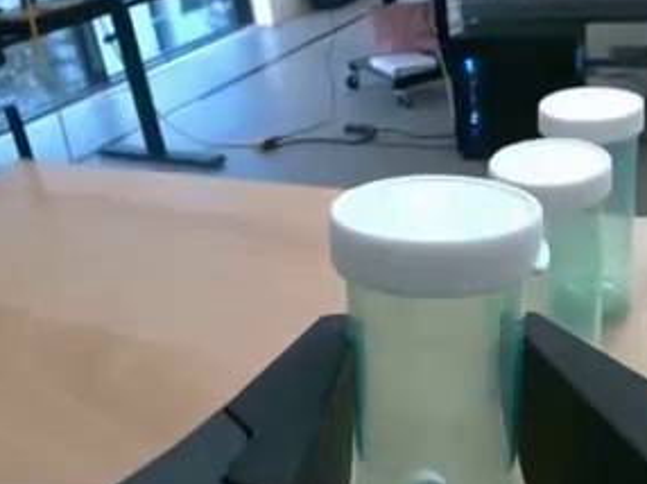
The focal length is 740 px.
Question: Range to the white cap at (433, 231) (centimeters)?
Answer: about 8.8 centimeters

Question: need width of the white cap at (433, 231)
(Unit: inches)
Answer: about 1.0 inches

